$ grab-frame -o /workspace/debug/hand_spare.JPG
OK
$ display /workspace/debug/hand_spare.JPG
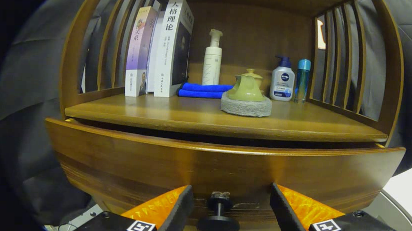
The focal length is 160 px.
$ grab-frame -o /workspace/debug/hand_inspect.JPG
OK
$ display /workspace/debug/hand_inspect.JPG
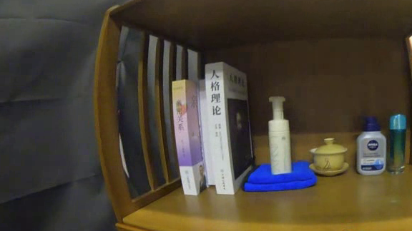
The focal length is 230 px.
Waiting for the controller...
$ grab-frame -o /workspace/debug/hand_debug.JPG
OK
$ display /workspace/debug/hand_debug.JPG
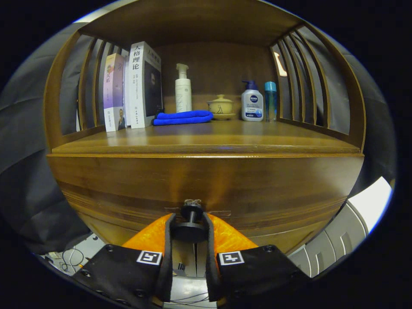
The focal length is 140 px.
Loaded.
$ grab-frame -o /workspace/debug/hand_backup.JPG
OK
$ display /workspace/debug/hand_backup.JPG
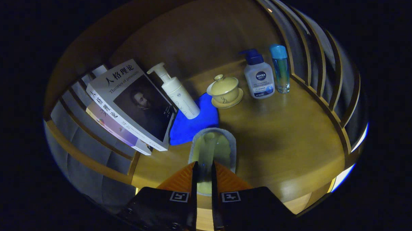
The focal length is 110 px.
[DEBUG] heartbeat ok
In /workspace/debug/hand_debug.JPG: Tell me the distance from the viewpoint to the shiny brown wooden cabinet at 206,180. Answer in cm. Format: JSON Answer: {"answer_cm": 12.7}
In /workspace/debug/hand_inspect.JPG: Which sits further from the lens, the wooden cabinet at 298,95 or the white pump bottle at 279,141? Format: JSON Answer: {"answer": "wooden cabinet"}
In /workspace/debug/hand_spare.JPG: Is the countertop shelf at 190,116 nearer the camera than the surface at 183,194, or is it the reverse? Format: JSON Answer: {"answer": "surface at 183,194"}
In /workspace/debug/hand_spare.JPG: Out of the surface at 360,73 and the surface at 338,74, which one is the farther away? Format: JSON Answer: {"answer": "surface at 338,74"}
